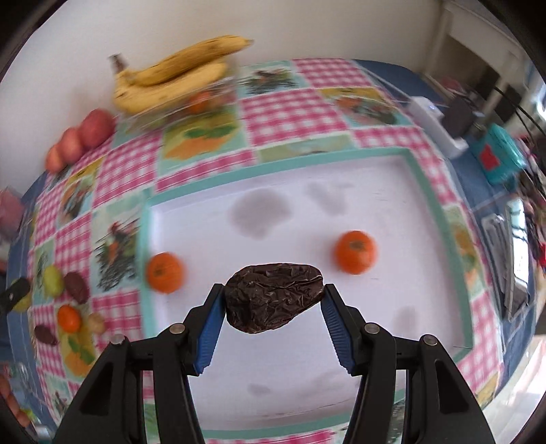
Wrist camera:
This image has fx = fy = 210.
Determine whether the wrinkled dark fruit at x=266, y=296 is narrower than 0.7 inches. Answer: No
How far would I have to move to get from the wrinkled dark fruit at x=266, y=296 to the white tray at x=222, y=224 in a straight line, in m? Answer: 0.118 metres
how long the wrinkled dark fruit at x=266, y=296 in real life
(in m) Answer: 0.050 metres
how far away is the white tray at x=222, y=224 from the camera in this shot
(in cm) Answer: 19.7 centimetres
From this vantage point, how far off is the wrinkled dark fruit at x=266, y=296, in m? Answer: 0.095 metres
